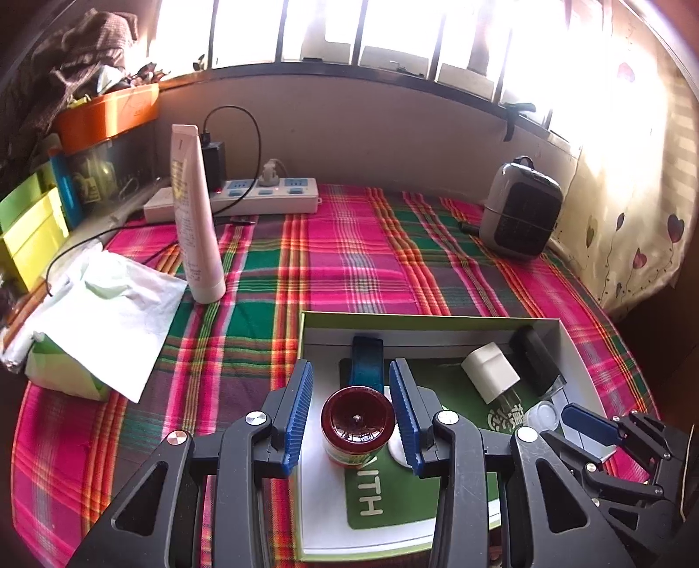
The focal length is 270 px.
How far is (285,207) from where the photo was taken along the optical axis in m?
0.334

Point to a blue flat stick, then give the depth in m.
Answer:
(368, 363), 0.173 m

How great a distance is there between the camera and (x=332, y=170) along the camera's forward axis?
0.464 metres

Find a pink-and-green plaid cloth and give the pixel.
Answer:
(350, 258)

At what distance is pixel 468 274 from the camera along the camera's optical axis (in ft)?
0.974

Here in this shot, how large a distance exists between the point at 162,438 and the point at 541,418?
0.266 metres

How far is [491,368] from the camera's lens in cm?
17.4

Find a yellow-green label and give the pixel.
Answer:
(357,458)

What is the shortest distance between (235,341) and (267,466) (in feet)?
0.453

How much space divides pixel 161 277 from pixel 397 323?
21.0cm

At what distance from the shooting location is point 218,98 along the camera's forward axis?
0.354 meters

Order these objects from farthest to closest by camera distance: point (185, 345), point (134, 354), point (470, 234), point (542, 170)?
point (542, 170) → point (470, 234) → point (185, 345) → point (134, 354)

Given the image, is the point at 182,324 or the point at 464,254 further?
the point at 464,254

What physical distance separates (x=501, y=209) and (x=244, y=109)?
458 millimetres

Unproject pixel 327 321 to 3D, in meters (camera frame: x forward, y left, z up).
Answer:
(0.180, 0.015, -0.016)

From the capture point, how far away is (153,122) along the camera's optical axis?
1.125 ft

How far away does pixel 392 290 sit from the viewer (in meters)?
0.255

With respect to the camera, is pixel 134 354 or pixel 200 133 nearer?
pixel 134 354

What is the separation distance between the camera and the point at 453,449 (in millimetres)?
63

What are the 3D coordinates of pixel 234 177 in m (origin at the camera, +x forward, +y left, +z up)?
(0.456, 0.223, 0.234)
